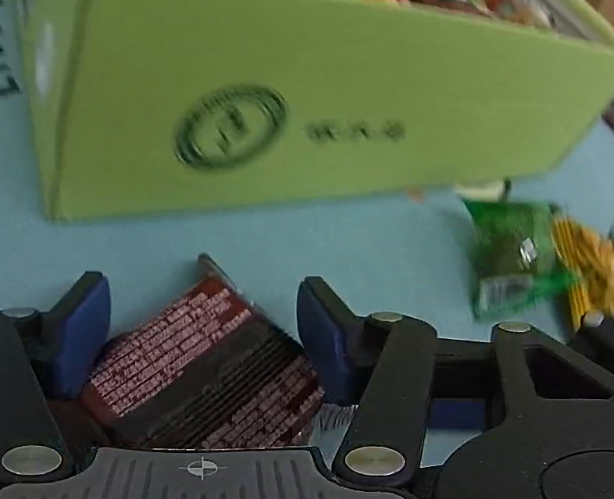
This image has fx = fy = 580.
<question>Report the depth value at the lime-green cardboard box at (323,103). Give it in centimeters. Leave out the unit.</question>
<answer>17.6</answer>
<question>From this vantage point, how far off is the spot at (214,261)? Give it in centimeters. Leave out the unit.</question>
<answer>18.9</answer>
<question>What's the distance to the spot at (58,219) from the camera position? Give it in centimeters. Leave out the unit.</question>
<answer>16.9</answer>
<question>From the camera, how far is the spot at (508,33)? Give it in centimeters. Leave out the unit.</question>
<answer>18.6</answer>
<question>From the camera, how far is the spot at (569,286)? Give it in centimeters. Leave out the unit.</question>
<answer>23.3</answer>
